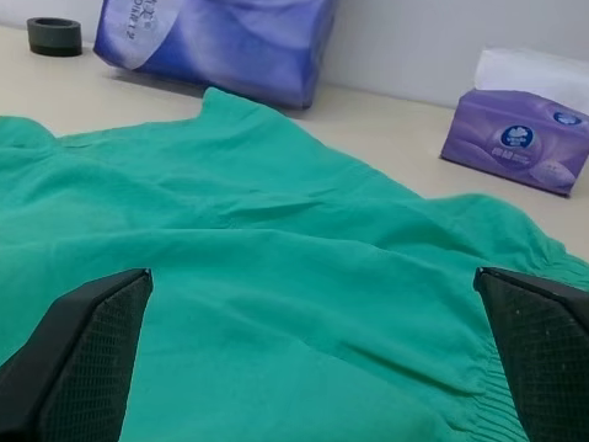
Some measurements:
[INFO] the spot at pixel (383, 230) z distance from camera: 29 cm
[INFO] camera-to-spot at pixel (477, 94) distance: 47 cm
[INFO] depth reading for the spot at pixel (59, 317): 7 cm
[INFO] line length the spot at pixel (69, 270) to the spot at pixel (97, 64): 46 cm
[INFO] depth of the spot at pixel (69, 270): 21 cm
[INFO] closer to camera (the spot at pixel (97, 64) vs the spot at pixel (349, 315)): the spot at pixel (349, 315)
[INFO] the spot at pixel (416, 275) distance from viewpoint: 24 cm
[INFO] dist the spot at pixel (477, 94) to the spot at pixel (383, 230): 25 cm
